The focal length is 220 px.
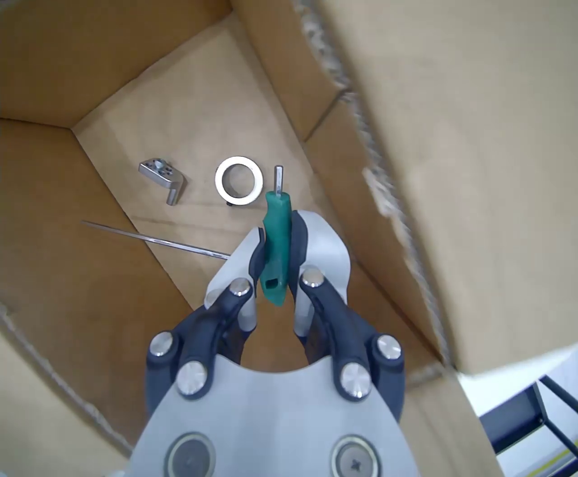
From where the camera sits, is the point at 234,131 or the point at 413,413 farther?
the point at 234,131

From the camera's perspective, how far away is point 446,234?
0.084 meters

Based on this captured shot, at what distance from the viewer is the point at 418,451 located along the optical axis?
10.5cm

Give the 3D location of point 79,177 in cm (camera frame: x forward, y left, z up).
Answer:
(21.5, 20.8, 5.6)

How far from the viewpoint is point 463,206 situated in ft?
0.260

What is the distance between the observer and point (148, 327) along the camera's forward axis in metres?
0.212

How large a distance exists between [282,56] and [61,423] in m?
0.288

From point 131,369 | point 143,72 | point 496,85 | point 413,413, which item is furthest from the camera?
point 143,72

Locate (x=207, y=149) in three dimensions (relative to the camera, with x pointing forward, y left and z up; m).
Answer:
(0.231, 0.078, 0.088)

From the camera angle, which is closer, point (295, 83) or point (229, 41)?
point (295, 83)

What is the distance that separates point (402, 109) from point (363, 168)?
3.0cm

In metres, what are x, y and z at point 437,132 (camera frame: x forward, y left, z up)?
(0.073, -0.057, 0.036)

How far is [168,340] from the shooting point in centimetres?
7.1

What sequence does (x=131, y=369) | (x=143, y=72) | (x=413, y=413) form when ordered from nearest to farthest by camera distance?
(x=413, y=413) < (x=131, y=369) < (x=143, y=72)

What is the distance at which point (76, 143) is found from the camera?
0.229 meters

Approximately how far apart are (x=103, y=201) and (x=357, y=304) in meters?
0.289

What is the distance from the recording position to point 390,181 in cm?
8.7

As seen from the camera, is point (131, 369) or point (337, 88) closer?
point (337, 88)

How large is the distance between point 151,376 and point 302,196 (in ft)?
0.679

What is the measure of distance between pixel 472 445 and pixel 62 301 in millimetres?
279

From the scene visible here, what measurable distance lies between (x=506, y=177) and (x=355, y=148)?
0.059 metres

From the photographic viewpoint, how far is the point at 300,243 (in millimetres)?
102

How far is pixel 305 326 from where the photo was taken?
8.7 cm
